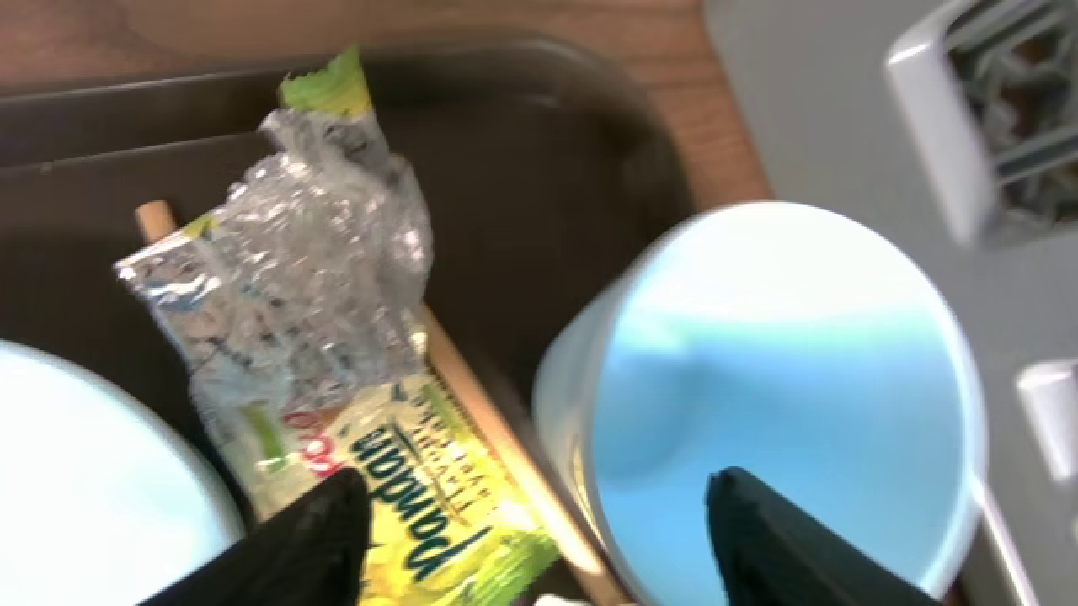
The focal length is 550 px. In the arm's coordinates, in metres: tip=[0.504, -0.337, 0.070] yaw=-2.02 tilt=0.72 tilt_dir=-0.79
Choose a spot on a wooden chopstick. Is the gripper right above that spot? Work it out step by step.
Wooden chopstick: at (489, 440)
Spot straight below the gripper: (477, 468)
Offset right in the picture ~ 0.003 m
Offset up in the picture ~ 0.008 m
Picture right, in the arm's axes = (cos(yaw), sin(yaw)) = (cos(-2.02), sin(-2.02)) = (-0.434, -0.901)
Picture up, in the arm's axes = (-sin(yaw), cos(yaw)) = (0.901, -0.434)
Move = offset right * picture right + offset up * picture up = 0.003 * (-0.434, -0.901) + 0.008 * (0.901, -0.434) = (0.006, -0.006) m
New position = tip + move = (0.504, -0.337) + (0.006, -0.006) = (0.510, -0.343) m
Length of the move = sqrt(0.006**2 + (-0.006)**2) = 0.008 m
Lined up (within 0.02 m)? 0.008 < 0.02, so yes
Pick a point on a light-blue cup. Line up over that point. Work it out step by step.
Light-blue cup: at (775, 404)
Spot straight below the gripper: (477, 468)
Offset right in the picture ~ 0.075 m
Offset up in the picture ~ 0.018 m
Picture right, in the arm's axes = (cos(yaw), sin(yaw)) = (cos(-2.02), sin(-2.02)) = (-0.434, -0.901)
Picture up, in the arm's axes = (-sin(yaw), cos(yaw)) = (0.901, -0.434)
Move = offset right * picture right + offset up * picture up = 0.075 * (-0.434, -0.901) + 0.018 * (0.901, -0.434) = (-0.016, -0.075) m
New position = tip + move = (0.504, -0.337) + (-0.016, -0.075) = (0.488, -0.412) m
Length of the move = sqrt((-0.016)**2 + (-0.075)**2) = 0.077 m
Lined up before moving (within 0.02 m)? 0.077 >= 0.02, so no
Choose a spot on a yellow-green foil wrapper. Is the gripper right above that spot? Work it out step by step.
Yellow-green foil wrapper: at (320, 337)
Spot straight below the gripper: (477, 468)
Offset right in the picture ~ -0.042 m
Offset up in the picture ~ 0.033 m
Picture right, in the arm's axes = (cos(yaw), sin(yaw)) = (cos(-2.02), sin(-2.02)) = (-0.434, -0.901)
Picture up, in the arm's axes = (-sin(yaw), cos(yaw)) = (0.901, -0.434)
Move = offset right * picture right + offset up * picture up = -0.042 * (-0.434, -0.901) + 0.033 * (0.901, -0.434) = (0.048, 0.024) m
New position = tip + move = (0.504, -0.337) + (0.048, 0.024) = (0.552, -0.313) m
Length of the move = sqrt(0.048**2 + 0.024**2) = 0.054 m
Lined up (within 0.02 m)? 0.054 >= 0.02, so no
